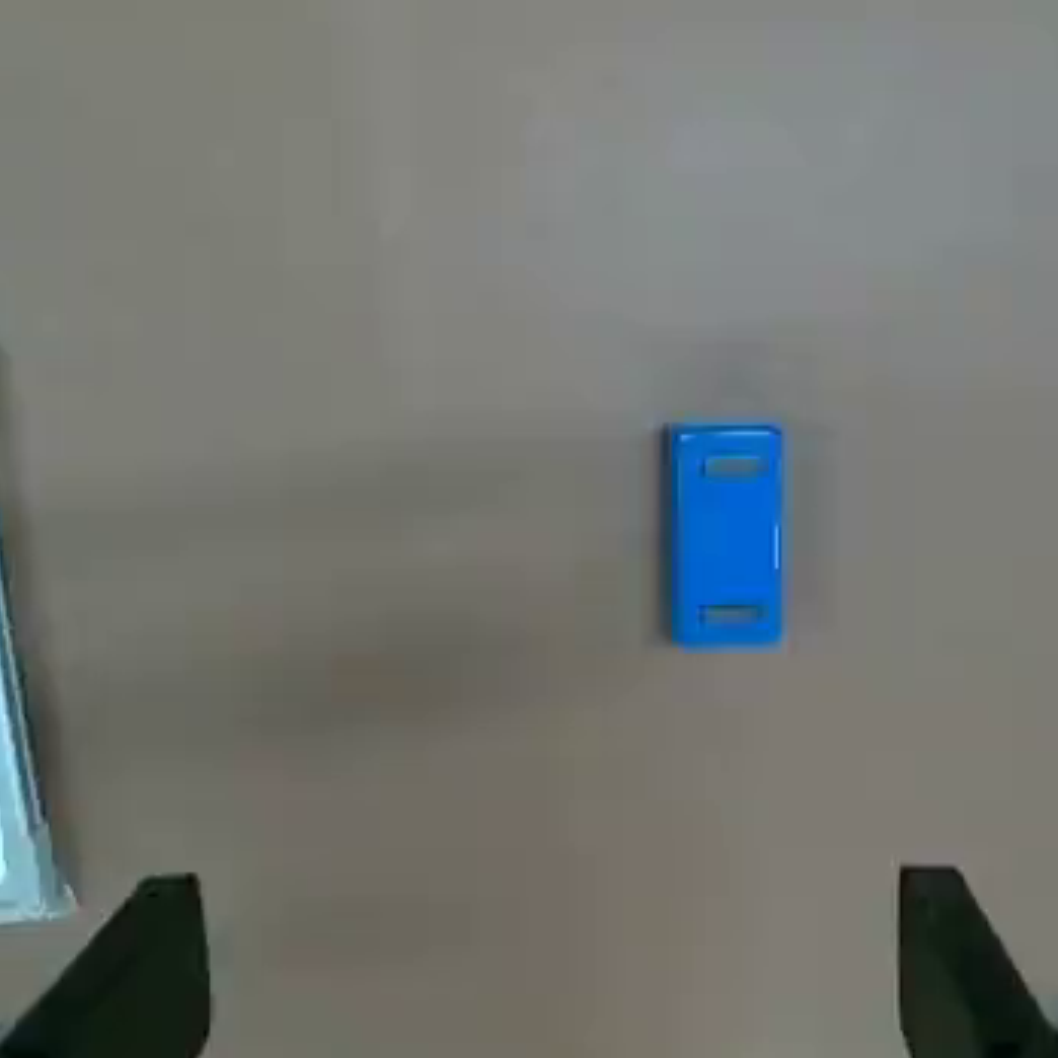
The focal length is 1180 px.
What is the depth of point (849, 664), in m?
0.610
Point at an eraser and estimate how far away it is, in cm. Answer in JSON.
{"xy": [722, 533], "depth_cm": 56.9}
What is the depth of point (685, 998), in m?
0.632
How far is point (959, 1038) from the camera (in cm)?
11.1
